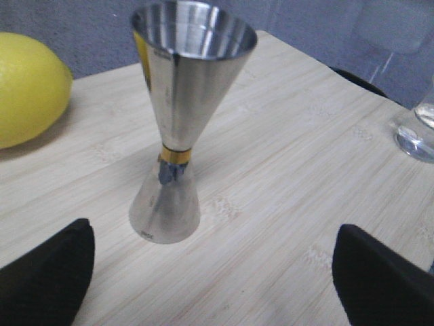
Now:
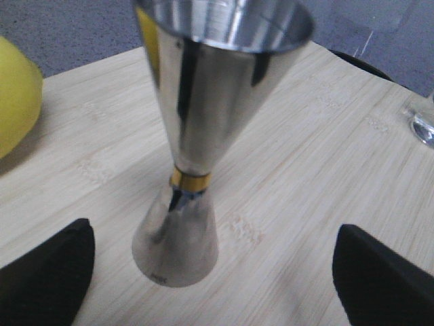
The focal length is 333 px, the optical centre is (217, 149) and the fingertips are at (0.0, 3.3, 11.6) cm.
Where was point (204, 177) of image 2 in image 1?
[185, 152]
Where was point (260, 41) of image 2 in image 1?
[223, 52]
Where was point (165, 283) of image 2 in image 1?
[152, 239]
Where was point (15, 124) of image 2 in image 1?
[47, 111]
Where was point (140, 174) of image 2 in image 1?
[143, 158]
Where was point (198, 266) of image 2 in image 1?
[180, 228]
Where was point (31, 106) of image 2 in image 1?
[60, 99]
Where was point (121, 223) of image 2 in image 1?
[122, 193]
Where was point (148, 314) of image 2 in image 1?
[134, 260]
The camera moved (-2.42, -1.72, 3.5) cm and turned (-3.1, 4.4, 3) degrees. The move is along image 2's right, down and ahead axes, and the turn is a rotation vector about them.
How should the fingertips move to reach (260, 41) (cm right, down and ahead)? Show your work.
In image 1: (223, 52)
Lens distortion: small
Without the rotation = (223, 52) rotated by (3.1, -4.4, -3) degrees = (192, 32)
Disparity in x = 192 - 260 = -68 px
Pixels from centre = 192 - 217 = -25 px
Depth = (focal length * move right - pixels from centre * move ahead) / disparity = (333 * (-2.42) - (-25) * 3.5) / (-68) = (-805.86 - (-87.5)) / (-68) = -718.36 / (-68) = 10.6 cm
Right of the camera = (x - centre x) * depth / focal length = (260 - 217) * 10.6 / 333 = 1.4 cm
Down from the camera = (y - centre y) * depth / focal length = (41 - 149) * 10.6 / 333 = -3.4 cm
Offset = (right, down, depth) - fingertips = (1.4, -3.4, 10.6) - (0.0, 3.3, 11.6) = (1.4, -6.7, -1.0) cm
Between the fingers? no
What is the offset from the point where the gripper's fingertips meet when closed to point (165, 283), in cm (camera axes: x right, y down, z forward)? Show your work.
In image 1: (152, 239)
Lens distortion: small
Without the rotation = (152, 239) rotated by (3.1, -4.4, -3) degrees = (130, 225)
Disparity in y = 225 - 283 = -58 px
Pixels from centre = 225 - 149 = 76 px
Depth = (focal length * move down - pixels from centre * move ahead) / disparity = (333 * (-1.72) - 76 * 3.5) / (-58) = (-572.76 - 266) / (-58) = -838.76 / (-58) = 14.5 cm
Right of the camera = (x - centre x) * depth / focal length = (165 - 217) * 14.5 / 333 = -2.3 cm
Down from the camera = (y - centre y) * depth / focal length = (283 - 149) * 14.5 / 333 = 5.8 cm
Offset = (right, down, depth) - fingertips = (-2.3, 5.8, 14.5) - (0.0, 3.3, 11.6) = (-2.3, 2.5, 2.9) cm
Between the fingers? no
